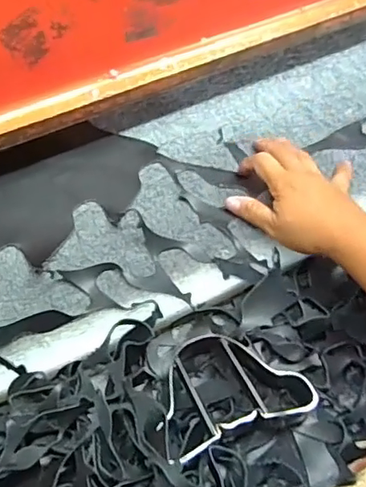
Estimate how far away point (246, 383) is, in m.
0.46
